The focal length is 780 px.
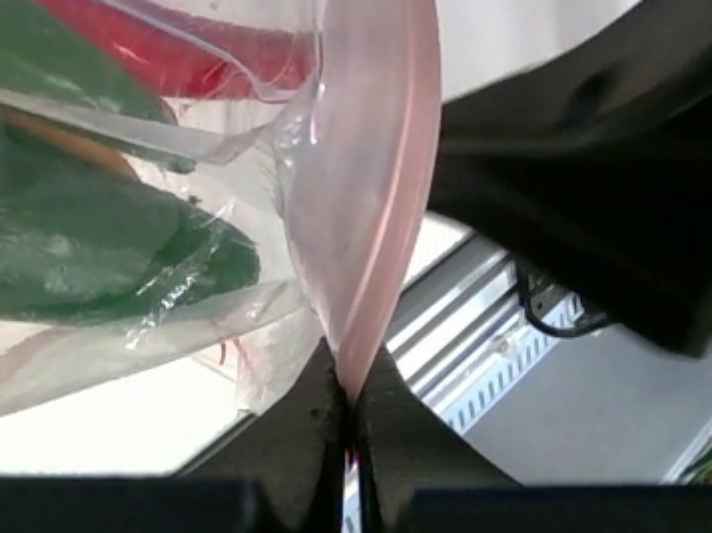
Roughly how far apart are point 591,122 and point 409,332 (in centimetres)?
37.2

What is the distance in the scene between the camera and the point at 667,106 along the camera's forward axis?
4.61 inches

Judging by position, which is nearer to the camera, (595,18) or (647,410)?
(595,18)

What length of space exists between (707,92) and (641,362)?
2.306 feet

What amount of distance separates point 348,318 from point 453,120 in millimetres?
42

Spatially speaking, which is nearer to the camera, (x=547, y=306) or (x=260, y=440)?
(x=260, y=440)

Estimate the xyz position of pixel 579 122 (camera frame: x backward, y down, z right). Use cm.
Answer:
(-12.6, -2.3, 3.6)

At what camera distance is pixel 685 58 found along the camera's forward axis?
0.347ft

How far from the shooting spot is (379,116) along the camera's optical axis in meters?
0.149

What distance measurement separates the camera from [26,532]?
3.4 cm

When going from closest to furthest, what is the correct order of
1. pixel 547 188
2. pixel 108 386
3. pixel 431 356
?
pixel 547 188 → pixel 108 386 → pixel 431 356

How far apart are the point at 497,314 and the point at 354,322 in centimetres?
42.5

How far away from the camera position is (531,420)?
0.642 m

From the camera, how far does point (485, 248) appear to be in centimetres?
51.8

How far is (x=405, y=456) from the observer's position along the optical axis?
0.287 feet

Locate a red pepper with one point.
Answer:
(162,60)

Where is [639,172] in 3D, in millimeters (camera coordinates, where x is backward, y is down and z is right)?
(-135, -16, 49)

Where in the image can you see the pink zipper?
(365, 62)

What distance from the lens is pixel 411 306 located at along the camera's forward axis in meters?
0.486
